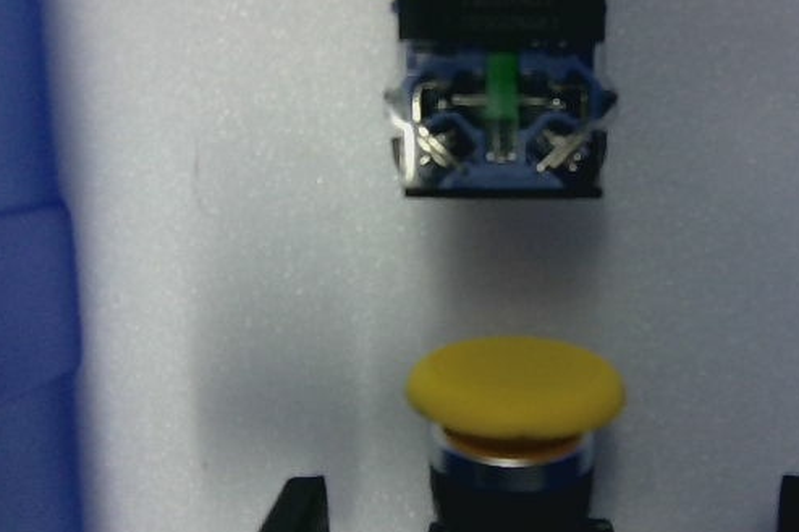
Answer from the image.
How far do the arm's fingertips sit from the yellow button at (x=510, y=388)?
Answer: 4.3 cm
